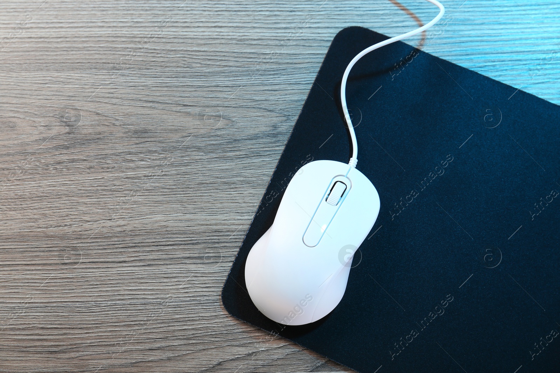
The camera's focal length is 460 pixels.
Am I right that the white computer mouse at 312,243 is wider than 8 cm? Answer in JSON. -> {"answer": false}
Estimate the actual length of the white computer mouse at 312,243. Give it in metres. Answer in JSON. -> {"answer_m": 0.106}
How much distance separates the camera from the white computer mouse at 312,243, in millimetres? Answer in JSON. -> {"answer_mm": 279}
